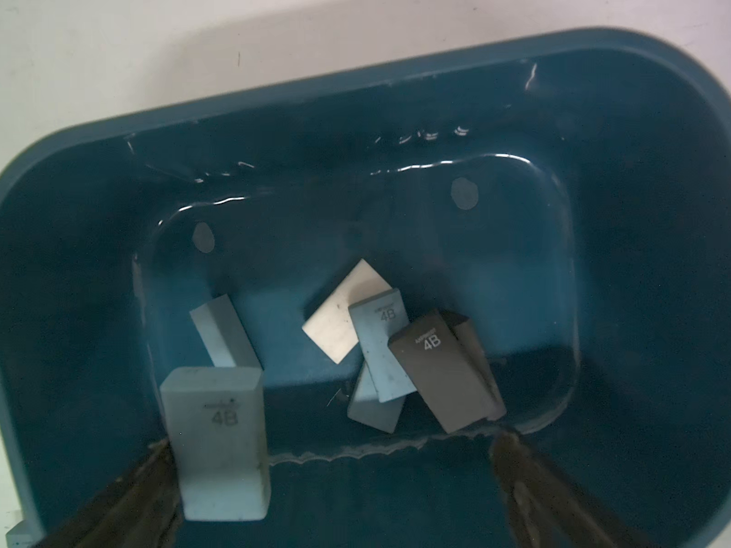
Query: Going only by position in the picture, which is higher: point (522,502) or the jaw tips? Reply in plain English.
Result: The jaw tips are higher in the picture.
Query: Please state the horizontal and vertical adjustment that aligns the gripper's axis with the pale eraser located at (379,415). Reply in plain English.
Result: The sideways and vertical offset from the gripper's axis to the pale eraser located at (379,415) is 1.8 cm to the right and 4.4 cm down.
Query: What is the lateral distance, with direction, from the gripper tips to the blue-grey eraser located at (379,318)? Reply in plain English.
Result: Approximately 1.6 cm to the right.
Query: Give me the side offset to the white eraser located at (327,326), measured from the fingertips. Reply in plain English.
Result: Should be 0.8 cm to the left.
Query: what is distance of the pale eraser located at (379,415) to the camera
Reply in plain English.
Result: It's about 15.6 cm away.
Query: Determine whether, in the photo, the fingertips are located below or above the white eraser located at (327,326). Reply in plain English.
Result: The fingertips appear below the white eraser located at (327,326) in the photo.
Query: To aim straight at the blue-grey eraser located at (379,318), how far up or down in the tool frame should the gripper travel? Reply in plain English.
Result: 0.7 cm up.
